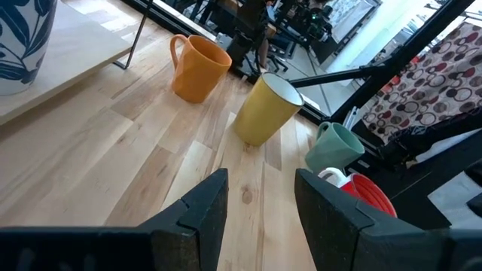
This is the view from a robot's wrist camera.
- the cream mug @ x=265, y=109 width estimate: 0.083m
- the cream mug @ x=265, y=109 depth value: 0.425m
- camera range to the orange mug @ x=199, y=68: 0.418m
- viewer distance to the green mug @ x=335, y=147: 0.494m
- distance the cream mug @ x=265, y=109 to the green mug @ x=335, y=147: 0.178m
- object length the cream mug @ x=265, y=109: 0.141m
